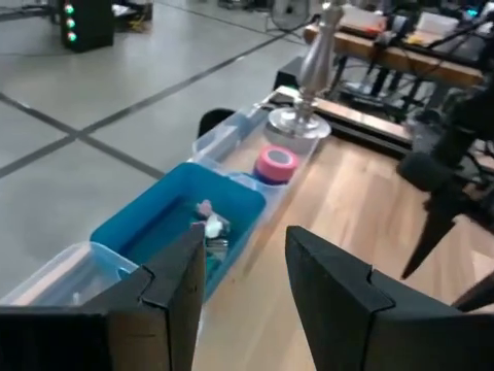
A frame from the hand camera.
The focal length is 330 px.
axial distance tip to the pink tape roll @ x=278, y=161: 0.413m
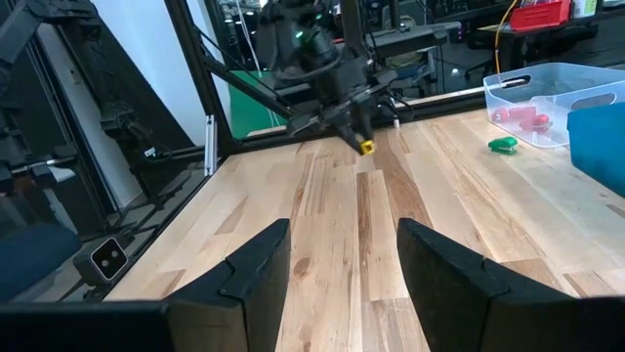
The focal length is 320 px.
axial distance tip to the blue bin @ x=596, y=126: 0.263m
